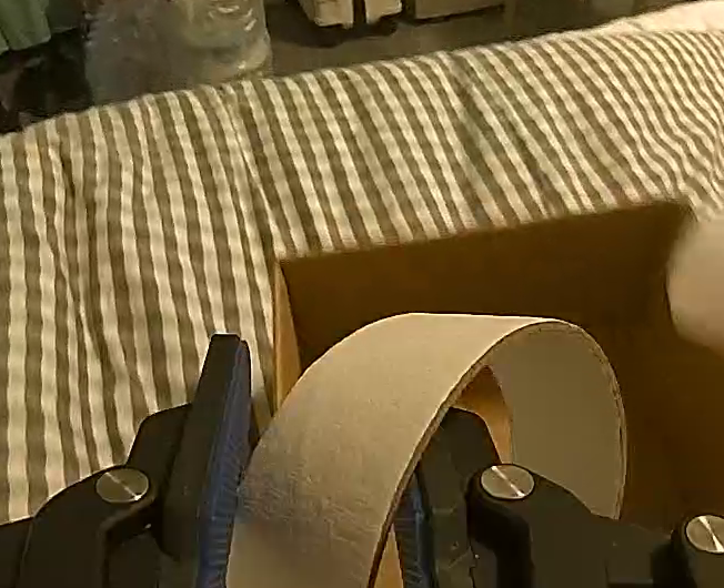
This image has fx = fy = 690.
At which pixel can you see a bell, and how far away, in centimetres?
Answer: This image doesn't seem to have a bell in it.
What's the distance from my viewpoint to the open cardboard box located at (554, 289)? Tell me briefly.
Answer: The distance from the camera to the open cardboard box located at (554, 289) is 37.3 cm.
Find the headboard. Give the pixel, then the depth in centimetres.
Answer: I can't see the headboard here.
